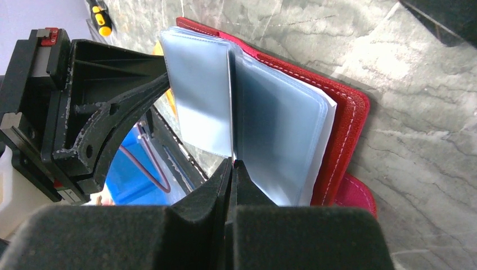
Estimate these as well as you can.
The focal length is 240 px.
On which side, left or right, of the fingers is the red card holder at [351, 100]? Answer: Right
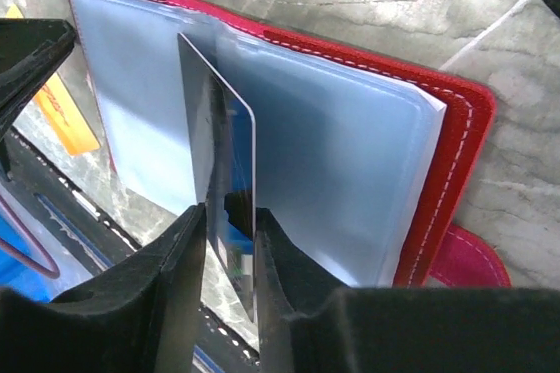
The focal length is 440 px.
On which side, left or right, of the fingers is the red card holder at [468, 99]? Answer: Right
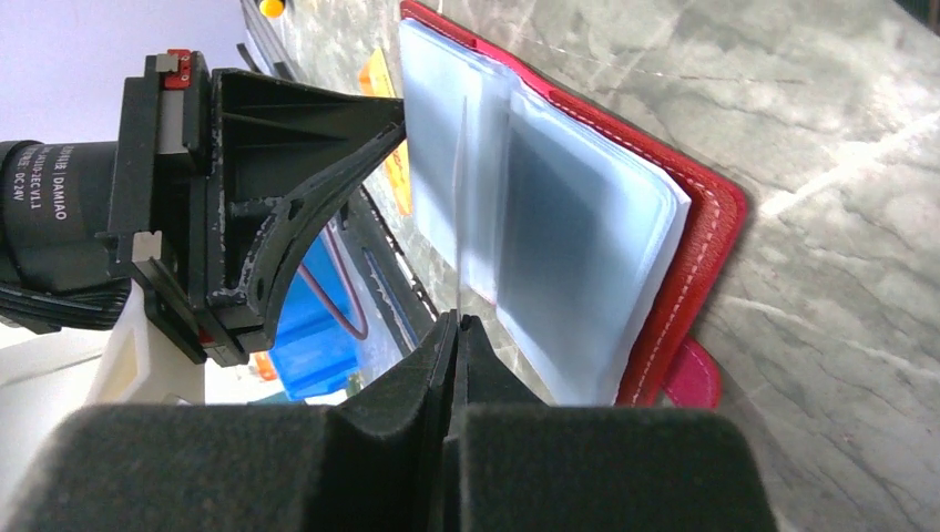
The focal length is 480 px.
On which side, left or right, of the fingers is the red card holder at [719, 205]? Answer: Right
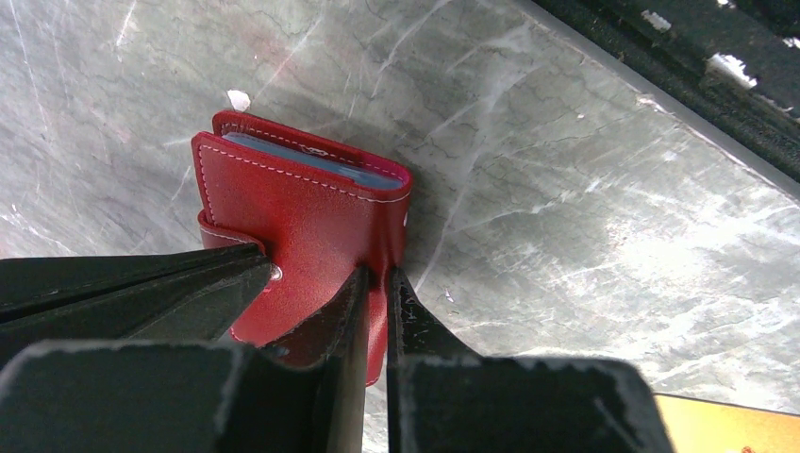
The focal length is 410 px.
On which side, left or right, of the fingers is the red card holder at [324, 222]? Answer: Left
